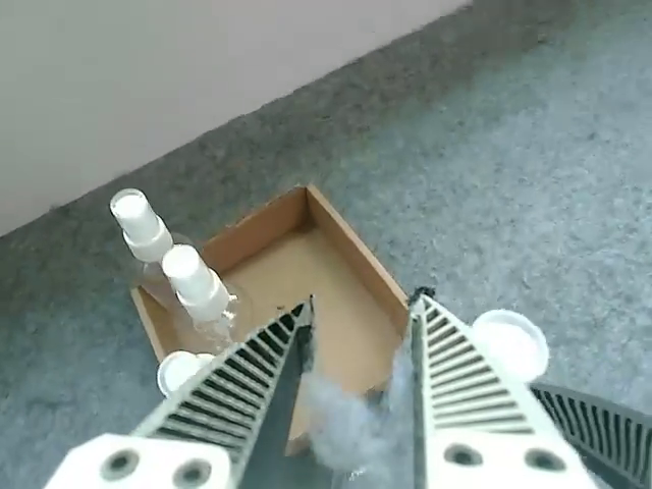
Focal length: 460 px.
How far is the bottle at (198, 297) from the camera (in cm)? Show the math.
True size ≈ 2.2 cm
Edge pixels: (185, 308), (221, 281)
Size in pixels = √((221 − 185)² + (308 − 281)²) = 45 px
Depth = focal length × true size ÷ size in pixels = 460 × 2.2 ÷ 45 = 22.5 cm
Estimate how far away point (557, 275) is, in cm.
33.5
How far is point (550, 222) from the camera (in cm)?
35.9
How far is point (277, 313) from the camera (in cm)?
34.8
